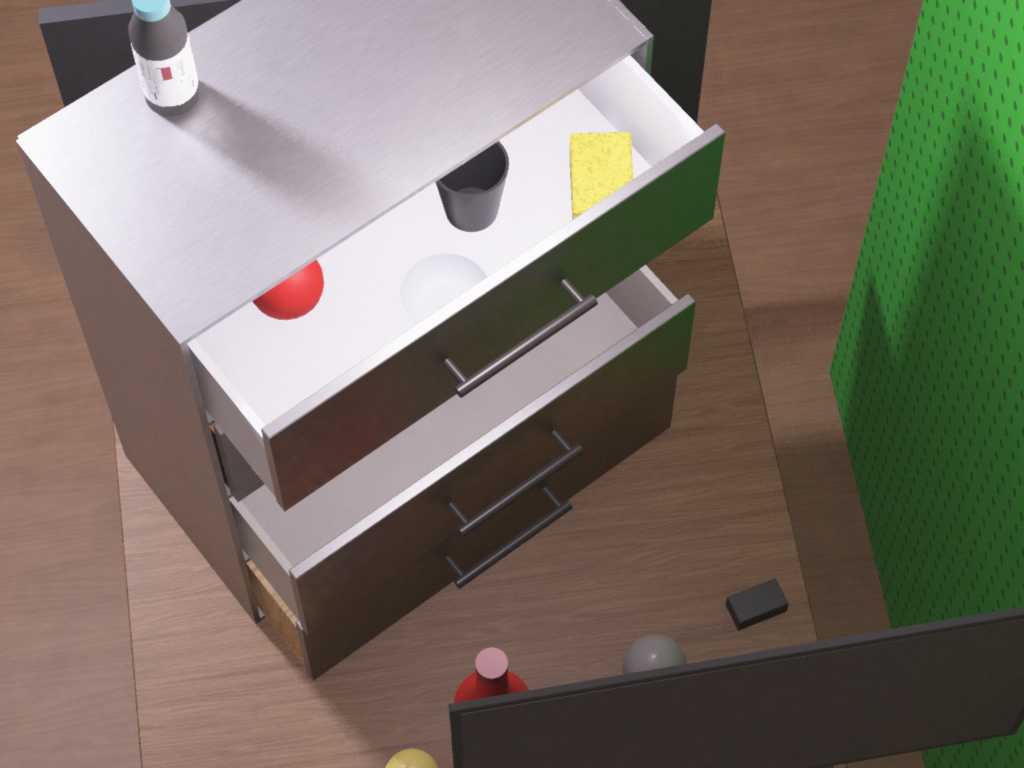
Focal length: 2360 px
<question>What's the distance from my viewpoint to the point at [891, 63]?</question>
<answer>about 356 cm</answer>
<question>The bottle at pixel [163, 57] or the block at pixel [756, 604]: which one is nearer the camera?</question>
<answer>the bottle</answer>
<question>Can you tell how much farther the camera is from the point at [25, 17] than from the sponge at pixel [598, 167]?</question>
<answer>about 145 cm</answer>
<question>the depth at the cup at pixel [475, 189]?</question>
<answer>about 218 cm</answer>
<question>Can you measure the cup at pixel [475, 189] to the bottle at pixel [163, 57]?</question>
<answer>about 35 cm</answer>
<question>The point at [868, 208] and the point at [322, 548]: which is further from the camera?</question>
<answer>the point at [868, 208]</answer>
